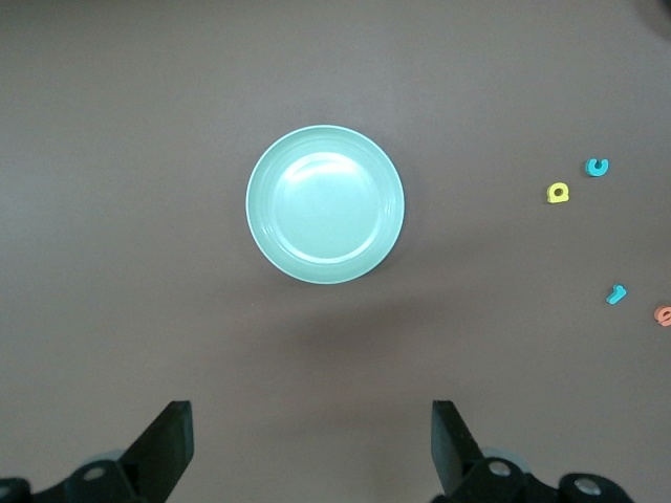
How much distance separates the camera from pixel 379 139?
51.5cm

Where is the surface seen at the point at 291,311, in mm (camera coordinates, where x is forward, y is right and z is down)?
(559, -64, 76)

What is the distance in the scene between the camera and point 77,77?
1.667ft

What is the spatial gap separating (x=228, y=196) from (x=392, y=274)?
240 millimetres

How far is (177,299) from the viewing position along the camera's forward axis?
55.9cm

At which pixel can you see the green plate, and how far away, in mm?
[326, 204], 526 mm

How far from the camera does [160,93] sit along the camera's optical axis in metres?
0.509

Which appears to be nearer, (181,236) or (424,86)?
(424,86)

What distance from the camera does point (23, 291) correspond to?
1.842ft

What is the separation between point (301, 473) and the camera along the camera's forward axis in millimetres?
605

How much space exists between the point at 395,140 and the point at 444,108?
71 millimetres

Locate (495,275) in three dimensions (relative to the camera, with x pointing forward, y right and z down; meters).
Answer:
(0.542, 0.209, 0.025)

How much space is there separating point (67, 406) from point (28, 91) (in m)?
0.438

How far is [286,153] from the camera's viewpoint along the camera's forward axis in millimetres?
510

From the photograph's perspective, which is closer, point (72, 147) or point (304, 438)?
point (72, 147)

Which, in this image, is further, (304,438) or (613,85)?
(304,438)

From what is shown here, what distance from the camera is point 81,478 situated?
0.101 metres

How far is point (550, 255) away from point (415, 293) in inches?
7.30
